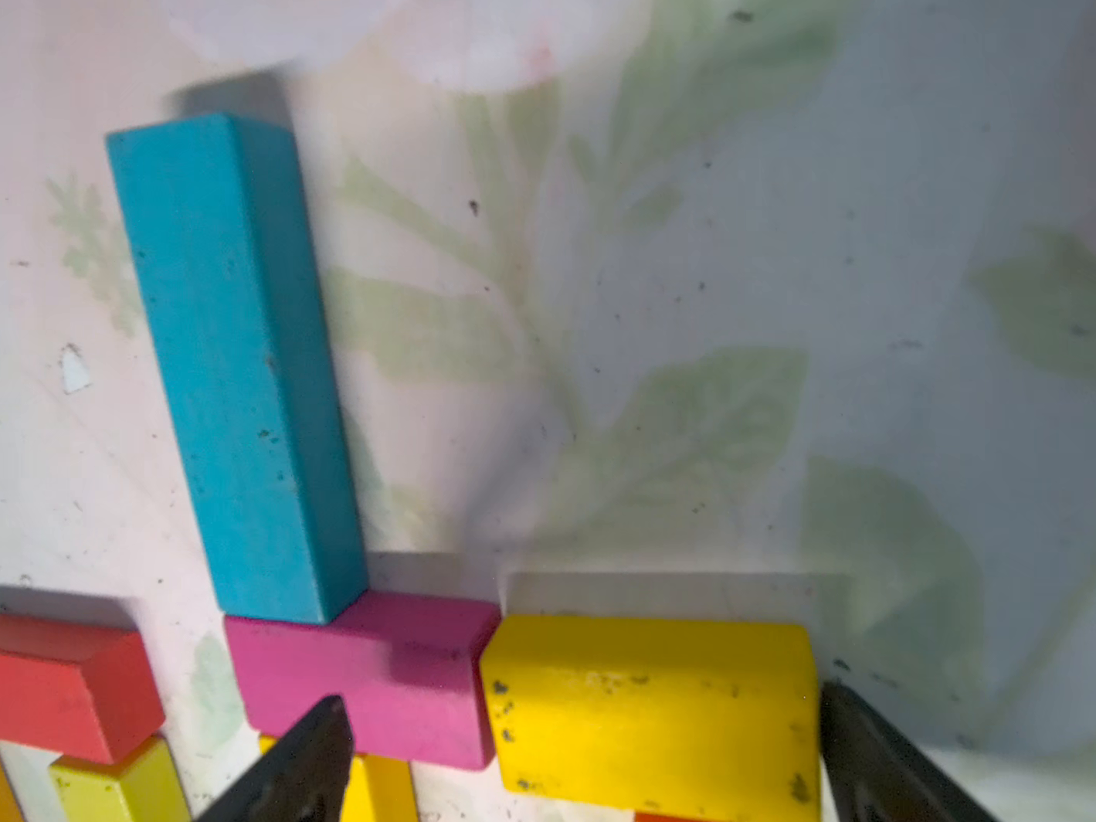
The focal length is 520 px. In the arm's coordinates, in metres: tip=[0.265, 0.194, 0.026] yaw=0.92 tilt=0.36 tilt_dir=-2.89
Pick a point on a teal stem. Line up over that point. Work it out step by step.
Teal stem: pixel (233, 368)
Going straight down, the gripper lands at: (571, 706)
Gap right in the picture ≈ -0.066 m
Gap up in the picture ≈ 0.055 m
Picture right, in the arm's axes = (cos(yaw), sin(yaw)) = (cos(0.92), sin(0.92)) = (0.606, 0.796)
Picture up, in the arm's axes = (-sin(yaw), cos(yaw)) = (-0.796, 0.606)
Move = gap right × picture right + gap up × picture up = -0.066 × (0.606, 0.796) + 0.055 × (-0.796, 0.606) = (-0.084, -0.019) m
Goal = tip + move = (0.265, 0.194) + (-0.084, -0.019) = (0.181, 0.175) m
Length of the move = √((-0.084)² + (-0.019)²) = 0.086 m
Already lined up (within 0.02 m)? 0.086 ≥ 0.02, so no
